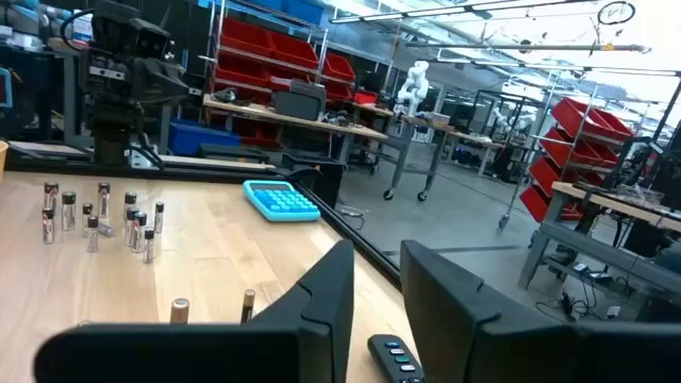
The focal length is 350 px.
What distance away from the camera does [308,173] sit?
32.49 inches

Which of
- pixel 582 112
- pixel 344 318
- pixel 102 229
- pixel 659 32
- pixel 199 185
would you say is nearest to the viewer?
pixel 344 318

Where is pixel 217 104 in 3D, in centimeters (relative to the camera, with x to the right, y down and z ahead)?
(-102.2, -72.7, 283.6)

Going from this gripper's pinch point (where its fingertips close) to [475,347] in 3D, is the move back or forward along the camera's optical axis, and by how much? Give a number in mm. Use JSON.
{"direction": "back", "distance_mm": 52}

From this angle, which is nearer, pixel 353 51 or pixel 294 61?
pixel 294 61

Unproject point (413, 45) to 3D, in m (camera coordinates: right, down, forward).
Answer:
(1.131, -2.332, 5.425)

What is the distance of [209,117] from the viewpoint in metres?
3.165

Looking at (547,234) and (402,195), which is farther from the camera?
(402,195)

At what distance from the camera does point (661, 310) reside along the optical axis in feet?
5.515

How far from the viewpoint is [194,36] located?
339.5 cm

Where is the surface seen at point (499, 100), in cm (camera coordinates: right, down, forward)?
(257.4, -150.8, 559.9)

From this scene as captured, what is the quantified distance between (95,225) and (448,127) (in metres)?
3.890

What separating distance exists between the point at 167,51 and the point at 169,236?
29.5 centimetres

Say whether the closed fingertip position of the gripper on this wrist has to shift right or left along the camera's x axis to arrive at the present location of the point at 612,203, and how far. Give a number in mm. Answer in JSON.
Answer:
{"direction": "right", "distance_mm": 1493}

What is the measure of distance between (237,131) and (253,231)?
9.795ft

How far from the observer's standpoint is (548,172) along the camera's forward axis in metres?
3.551

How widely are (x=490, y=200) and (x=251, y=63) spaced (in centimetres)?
372.6

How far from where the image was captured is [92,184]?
0.578 m

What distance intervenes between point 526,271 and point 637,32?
3627 mm

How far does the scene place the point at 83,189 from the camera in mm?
553

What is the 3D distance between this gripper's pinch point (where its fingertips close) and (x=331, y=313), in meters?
0.049

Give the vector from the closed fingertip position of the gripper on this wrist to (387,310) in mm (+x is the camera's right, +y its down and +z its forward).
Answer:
(47, 127, 321)

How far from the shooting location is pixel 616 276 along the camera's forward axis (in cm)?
242.6

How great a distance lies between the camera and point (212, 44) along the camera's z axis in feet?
11.119

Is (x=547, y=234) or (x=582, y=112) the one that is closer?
(x=547, y=234)

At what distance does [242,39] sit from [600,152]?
12.001 ft

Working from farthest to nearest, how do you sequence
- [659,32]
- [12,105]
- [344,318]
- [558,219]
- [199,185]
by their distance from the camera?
1. [659,32]
2. [558,219]
3. [12,105]
4. [199,185]
5. [344,318]
